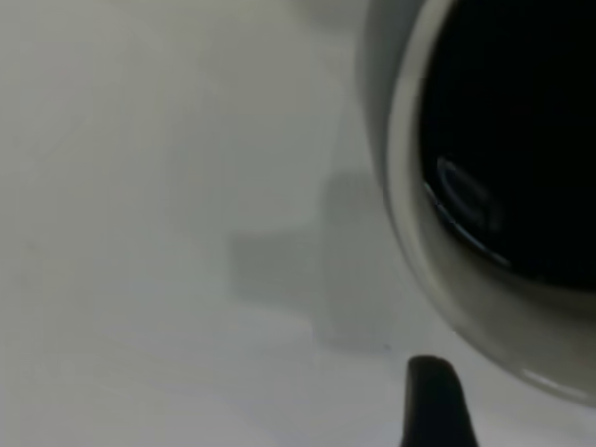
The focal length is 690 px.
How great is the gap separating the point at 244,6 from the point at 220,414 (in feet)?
0.460

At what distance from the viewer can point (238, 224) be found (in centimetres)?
21.7

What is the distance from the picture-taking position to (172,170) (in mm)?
213

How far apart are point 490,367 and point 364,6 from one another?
0.388 feet

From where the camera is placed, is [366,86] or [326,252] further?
[326,252]

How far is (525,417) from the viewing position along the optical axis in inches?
8.89

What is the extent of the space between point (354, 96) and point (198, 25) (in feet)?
0.154

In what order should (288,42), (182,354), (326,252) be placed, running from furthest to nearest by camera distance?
(182,354), (326,252), (288,42)

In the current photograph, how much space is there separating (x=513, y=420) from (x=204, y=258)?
0.115 meters

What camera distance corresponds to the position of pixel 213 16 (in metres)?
0.193

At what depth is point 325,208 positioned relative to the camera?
210 mm

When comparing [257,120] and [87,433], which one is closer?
[257,120]

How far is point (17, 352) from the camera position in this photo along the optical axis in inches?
9.81

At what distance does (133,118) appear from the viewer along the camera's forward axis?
0.686 ft

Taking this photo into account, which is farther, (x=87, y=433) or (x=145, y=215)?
(x=87, y=433)

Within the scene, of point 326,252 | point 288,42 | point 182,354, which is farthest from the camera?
point 182,354

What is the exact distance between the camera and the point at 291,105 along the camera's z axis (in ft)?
0.653

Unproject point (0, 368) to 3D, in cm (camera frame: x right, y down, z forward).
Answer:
(-10.7, 5.2, 25.3)

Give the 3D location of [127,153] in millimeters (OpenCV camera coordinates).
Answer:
(-52, -21, 214)

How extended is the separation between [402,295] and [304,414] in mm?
59

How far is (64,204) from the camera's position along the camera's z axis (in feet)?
0.735

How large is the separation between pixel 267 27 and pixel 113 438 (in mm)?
161

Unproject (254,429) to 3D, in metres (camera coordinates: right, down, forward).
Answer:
(-0.016, 0.074, 0.248)
